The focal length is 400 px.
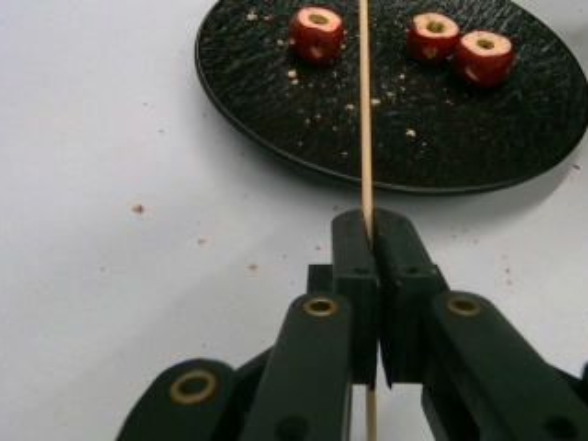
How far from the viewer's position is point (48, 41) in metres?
0.243

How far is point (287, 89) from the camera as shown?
203 mm

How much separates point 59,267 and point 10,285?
0.017 metres

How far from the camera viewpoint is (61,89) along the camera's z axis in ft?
0.717

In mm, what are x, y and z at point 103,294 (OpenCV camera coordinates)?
(-69, 27, 150)

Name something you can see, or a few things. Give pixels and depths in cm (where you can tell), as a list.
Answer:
- black textured plate (304, 129): 18.1 cm
- thin wooden skewer (364, 111)

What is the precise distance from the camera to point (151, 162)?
18.9 cm

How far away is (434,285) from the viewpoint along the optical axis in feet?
0.240

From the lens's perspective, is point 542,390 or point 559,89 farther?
point 559,89

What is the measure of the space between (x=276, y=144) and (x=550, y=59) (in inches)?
6.79

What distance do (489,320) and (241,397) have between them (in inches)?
1.65

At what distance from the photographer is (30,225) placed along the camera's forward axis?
168 mm

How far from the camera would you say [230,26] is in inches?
8.74

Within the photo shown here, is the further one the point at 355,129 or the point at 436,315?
the point at 355,129

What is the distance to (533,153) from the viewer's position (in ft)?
0.557

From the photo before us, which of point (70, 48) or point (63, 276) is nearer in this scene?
point (63, 276)

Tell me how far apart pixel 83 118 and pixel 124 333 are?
11.9 centimetres

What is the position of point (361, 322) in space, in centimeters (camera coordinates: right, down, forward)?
(1.3, 2.0, 7.7)
